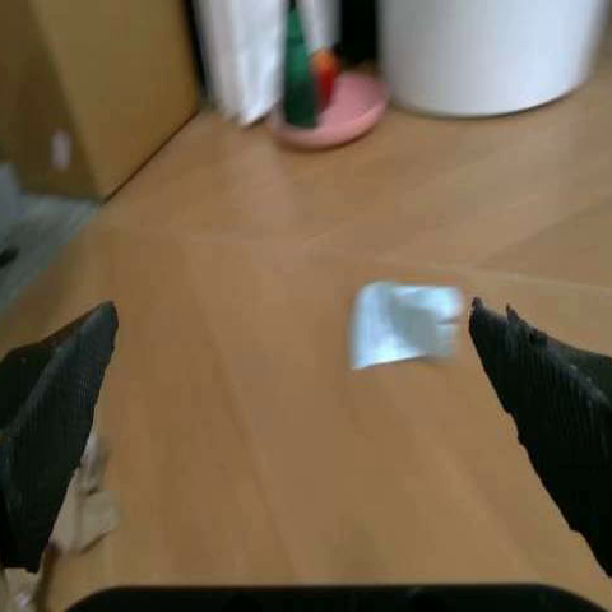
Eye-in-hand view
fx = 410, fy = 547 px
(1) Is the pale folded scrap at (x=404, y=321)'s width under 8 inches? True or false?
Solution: True.
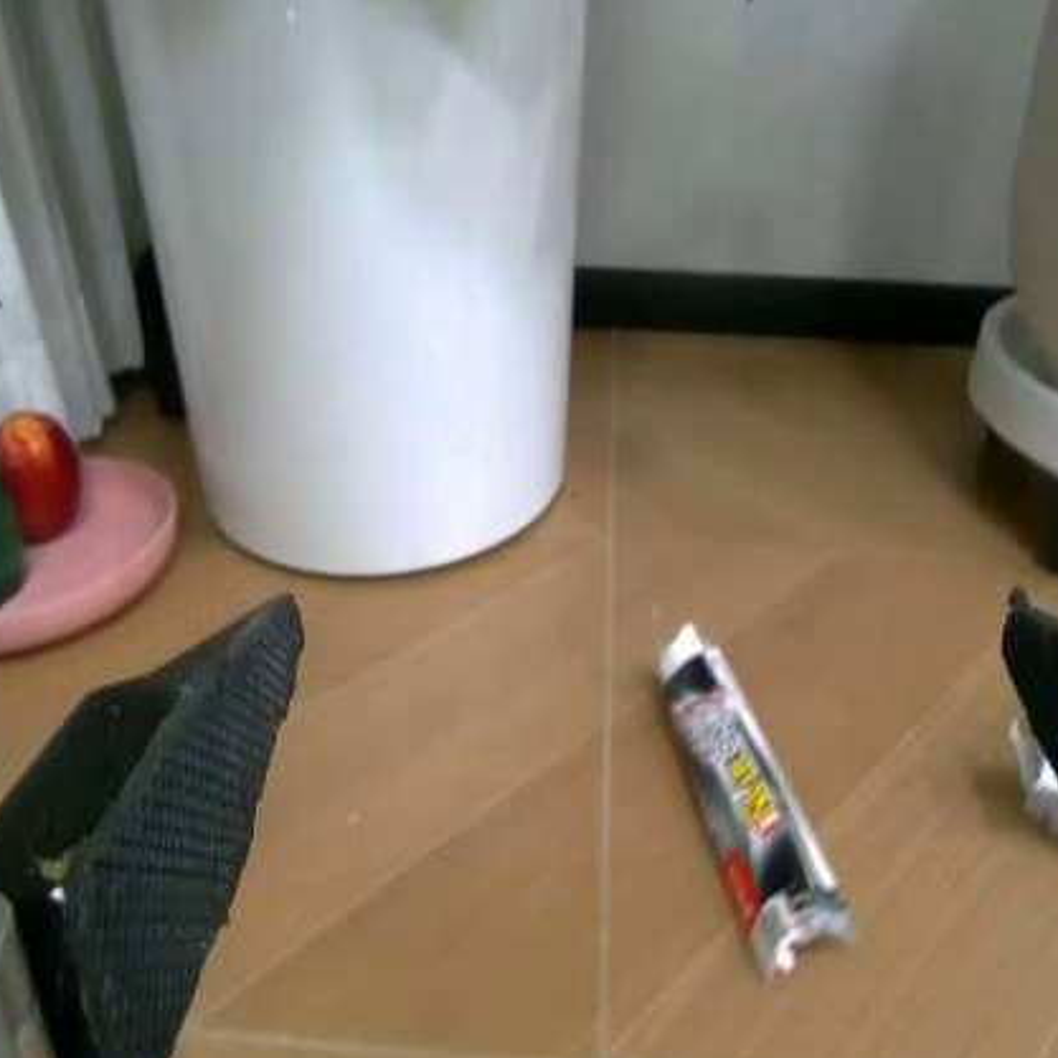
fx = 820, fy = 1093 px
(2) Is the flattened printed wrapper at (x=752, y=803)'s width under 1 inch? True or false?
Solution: False.
